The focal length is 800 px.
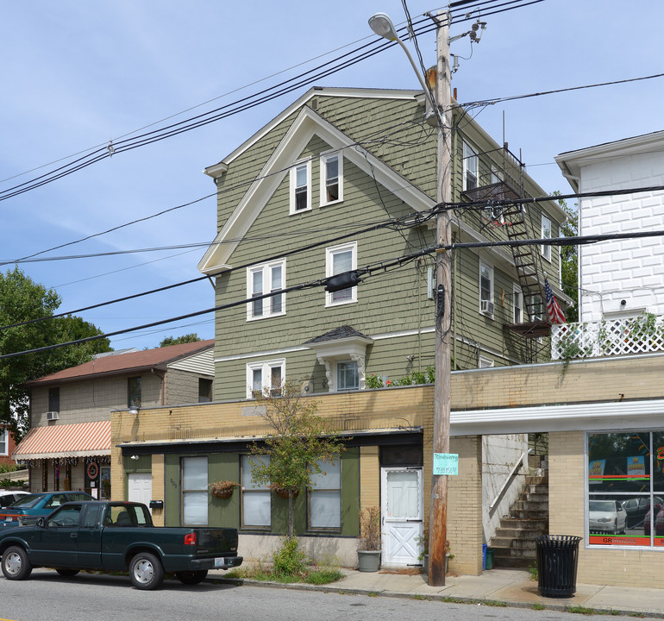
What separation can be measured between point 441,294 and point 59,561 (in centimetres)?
932

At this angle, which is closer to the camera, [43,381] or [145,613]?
[145,613]

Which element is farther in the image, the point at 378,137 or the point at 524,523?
the point at 378,137

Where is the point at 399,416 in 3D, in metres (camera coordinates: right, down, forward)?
(1.51, 2.35, 17.89)

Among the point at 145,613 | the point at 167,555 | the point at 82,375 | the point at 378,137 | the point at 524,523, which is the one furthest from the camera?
the point at 82,375

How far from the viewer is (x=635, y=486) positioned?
1522cm

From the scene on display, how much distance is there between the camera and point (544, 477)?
21.7 meters

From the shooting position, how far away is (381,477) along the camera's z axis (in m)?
18.0

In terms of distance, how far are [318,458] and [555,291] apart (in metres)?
12.7

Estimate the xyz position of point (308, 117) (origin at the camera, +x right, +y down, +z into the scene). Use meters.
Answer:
(-0.73, -5.90, 24.58)

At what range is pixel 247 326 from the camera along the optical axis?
1009 inches

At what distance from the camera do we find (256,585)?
1620 centimetres

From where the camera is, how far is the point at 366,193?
23281mm

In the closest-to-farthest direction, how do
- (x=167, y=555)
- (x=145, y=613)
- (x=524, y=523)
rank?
1. (x=145, y=613)
2. (x=167, y=555)
3. (x=524, y=523)

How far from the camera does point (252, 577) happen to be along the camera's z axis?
16.6 m

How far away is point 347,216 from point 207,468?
829 centimetres

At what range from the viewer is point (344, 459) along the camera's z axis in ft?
61.1

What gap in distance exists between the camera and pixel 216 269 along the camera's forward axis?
2656 cm

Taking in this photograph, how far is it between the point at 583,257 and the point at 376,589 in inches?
410

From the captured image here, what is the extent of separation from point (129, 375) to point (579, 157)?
18799mm

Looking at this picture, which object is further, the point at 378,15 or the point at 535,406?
the point at 535,406

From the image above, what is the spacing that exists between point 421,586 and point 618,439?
15.4 ft

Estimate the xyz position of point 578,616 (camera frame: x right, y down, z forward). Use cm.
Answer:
(384, 477, 1253)
